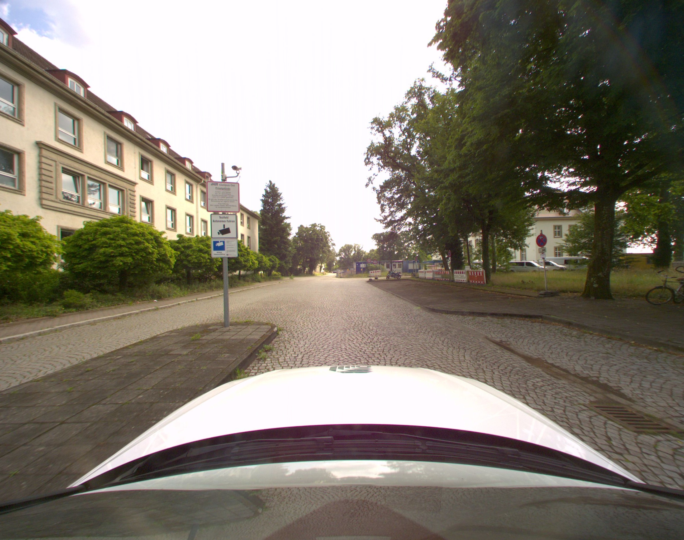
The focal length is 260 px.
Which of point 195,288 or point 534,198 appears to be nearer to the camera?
point 534,198

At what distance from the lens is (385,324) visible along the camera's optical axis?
729 centimetres

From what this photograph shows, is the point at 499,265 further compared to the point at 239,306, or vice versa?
the point at 499,265

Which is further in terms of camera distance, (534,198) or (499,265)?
(499,265)

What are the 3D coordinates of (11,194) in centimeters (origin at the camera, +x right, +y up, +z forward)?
(-1633, 353, 1246)

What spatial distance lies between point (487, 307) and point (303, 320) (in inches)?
254

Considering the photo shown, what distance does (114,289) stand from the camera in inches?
611

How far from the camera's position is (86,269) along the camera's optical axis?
11739mm

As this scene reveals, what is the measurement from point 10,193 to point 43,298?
6059 millimetres

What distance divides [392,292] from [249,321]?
12.6 meters

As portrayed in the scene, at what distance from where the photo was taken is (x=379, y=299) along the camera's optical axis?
1344 centimetres

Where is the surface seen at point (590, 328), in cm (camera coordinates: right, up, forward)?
(584, -142, 613)

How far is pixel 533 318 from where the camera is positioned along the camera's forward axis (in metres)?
7.66

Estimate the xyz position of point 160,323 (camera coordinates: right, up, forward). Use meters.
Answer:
(-5.82, -1.70, 8.01)

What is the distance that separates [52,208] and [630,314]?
25369 mm

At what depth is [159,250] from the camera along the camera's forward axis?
13950 mm

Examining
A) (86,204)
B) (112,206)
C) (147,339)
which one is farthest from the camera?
(112,206)

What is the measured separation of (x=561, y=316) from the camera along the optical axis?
23.0 feet

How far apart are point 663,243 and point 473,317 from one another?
117 ft

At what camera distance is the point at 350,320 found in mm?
7774

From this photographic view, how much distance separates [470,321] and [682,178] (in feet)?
26.9

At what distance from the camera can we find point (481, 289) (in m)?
16.1

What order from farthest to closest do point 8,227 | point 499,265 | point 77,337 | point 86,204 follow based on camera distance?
1. point 499,265
2. point 86,204
3. point 8,227
4. point 77,337
